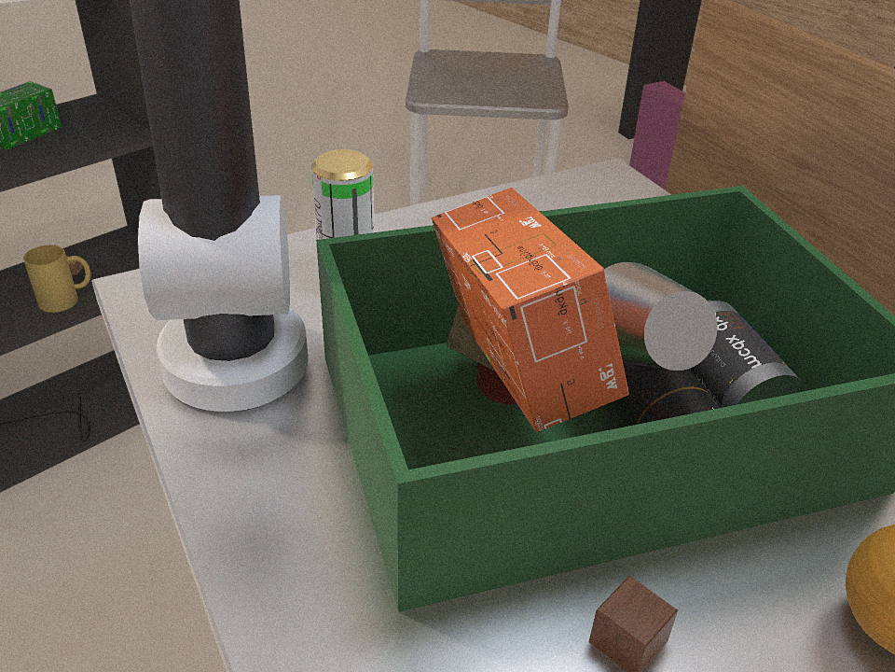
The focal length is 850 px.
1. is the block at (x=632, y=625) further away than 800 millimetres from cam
no
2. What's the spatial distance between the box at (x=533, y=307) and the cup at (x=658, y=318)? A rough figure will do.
117 millimetres
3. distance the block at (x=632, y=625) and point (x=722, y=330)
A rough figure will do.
274 millimetres
